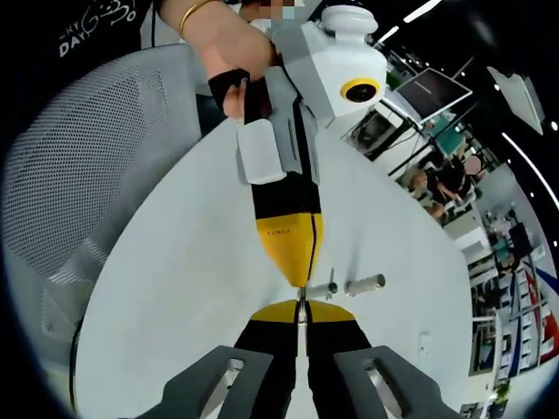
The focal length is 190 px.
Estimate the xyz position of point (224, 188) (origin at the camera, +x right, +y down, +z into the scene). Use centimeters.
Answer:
(-7.9, -3.0, 26.5)

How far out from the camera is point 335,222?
12.72 inches

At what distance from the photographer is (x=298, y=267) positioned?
9.9 cm

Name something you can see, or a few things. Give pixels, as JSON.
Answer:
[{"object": "cotter pin", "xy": [301, 299]}]

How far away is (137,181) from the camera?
0.228 metres

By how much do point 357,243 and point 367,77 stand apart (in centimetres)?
28.4

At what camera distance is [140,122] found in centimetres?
18.7

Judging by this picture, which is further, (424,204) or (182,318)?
(424,204)

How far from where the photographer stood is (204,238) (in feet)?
0.720

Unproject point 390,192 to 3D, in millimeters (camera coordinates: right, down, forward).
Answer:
(310, -51, 477)

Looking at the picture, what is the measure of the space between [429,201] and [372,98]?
2301mm

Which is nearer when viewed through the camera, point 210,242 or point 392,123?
point 210,242

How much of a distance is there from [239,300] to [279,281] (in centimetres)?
5.7

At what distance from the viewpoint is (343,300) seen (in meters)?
0.251

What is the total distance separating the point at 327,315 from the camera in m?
0.082

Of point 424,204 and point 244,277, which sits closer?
point 244,277

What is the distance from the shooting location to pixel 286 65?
86mm

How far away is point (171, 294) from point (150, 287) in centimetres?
2.6
